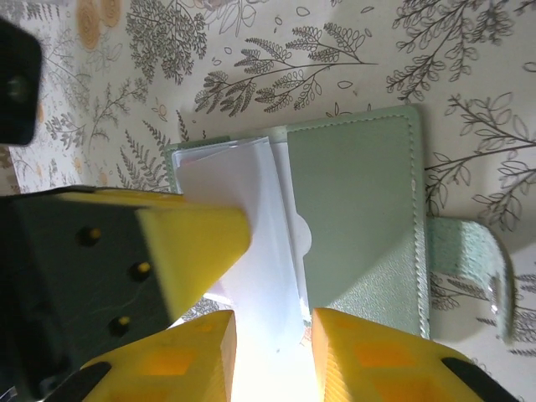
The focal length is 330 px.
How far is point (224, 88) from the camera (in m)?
0.177
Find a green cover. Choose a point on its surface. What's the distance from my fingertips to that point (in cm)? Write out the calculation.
Where the fingertips would meet: at (274, 325), depth ≈ 9.3 cm
Green cover: at (360, 227), depth ≈ 13.4 cm
Forward = object depth - fingertip depth = 13.4 - 9.3 = 4.1 cm
Right of the fingertips ≈ 3.6 cm
Down from the fingertips ≈ -2.5 cm
Distance = √(forward² + right² + down²) = √(4.1² + 3.6² + (-2.5)²) = 6.0 cm
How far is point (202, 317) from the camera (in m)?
0.084
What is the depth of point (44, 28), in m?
0.314
